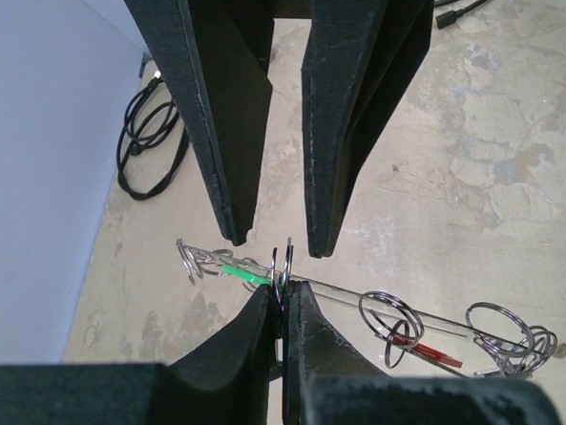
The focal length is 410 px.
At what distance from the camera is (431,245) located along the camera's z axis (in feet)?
1.157

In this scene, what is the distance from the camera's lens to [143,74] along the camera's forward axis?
85.7cm

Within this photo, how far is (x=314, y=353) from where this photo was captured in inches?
3.26

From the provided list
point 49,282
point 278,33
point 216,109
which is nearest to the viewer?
point 216,109

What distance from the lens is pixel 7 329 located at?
23.57 inches

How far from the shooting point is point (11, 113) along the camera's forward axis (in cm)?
65.3

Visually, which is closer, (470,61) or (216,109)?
(216,109)

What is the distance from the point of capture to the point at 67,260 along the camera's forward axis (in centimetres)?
68.2

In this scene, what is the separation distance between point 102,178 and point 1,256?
0.210 meters

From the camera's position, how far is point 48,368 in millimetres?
34

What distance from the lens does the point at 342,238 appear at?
410mm

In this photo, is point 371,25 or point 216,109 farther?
point 216,109

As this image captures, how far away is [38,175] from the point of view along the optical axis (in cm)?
67.0

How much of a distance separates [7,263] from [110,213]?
158mm

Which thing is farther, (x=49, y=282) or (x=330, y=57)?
(x=49, y=282)

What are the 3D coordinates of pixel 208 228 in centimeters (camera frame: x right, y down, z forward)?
(-9.5, 2.1, 53.5)

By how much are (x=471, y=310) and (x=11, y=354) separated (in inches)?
24.33

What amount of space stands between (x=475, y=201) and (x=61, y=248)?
2.049 ft

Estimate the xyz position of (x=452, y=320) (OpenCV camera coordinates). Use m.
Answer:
(0.137, 0.087, 0.318)

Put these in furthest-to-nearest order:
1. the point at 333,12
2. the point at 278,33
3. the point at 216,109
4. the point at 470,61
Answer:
1. the point at 278,33
2. the point at 470,61
3. the point at 216,109
4. the point at 333,12

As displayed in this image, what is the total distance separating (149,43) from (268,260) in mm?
370

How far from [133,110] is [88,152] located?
0.108m

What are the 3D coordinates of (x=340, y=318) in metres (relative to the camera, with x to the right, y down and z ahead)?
(0.054, 0.099, 0.379)
